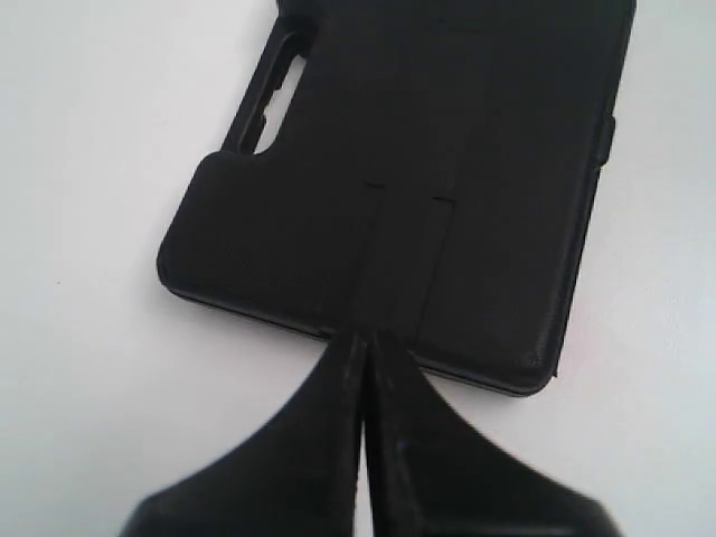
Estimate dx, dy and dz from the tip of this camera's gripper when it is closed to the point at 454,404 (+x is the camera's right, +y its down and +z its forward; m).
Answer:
(0.051, 0.052, 0.180)

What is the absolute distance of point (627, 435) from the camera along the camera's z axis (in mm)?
280

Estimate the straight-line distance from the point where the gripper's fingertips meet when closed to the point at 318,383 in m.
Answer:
0.032

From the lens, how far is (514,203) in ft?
0.918

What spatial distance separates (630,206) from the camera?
323mm

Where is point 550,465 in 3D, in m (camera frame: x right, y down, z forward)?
(0.098, 0.111, 0.281)

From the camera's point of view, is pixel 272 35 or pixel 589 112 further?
pixel 272 35

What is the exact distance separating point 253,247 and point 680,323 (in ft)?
0.762

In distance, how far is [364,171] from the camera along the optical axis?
0.302 metres

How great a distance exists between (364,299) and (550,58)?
0.167m

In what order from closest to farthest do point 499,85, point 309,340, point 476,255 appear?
1. point 476,255
2. point 499,85
3. point 309,340

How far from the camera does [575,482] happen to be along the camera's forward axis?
0.277m

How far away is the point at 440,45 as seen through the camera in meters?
0.320

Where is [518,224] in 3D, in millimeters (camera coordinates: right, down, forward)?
(80, -11, 276)

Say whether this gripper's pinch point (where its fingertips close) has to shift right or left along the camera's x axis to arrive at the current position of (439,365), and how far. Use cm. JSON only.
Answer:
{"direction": "right", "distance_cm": 3.7}

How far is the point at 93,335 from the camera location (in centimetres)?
35.6

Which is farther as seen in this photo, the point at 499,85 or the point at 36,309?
the point at 36,309

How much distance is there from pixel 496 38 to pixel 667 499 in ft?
0.833

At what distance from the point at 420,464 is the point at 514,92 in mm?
271

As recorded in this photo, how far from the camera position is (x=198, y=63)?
42.3 cm

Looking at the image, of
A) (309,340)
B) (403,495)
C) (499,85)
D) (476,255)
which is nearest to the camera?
(403,495)

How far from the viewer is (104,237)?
1.252ft

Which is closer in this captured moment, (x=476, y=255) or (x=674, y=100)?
(x=476, y=255)

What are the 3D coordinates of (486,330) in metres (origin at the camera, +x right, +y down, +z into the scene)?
(0.060, 0.040, 0.259)

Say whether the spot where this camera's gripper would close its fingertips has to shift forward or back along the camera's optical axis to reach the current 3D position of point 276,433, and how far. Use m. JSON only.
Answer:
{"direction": "back", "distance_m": 0.045}

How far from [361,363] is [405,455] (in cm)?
3.2

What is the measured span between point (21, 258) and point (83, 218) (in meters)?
0.049
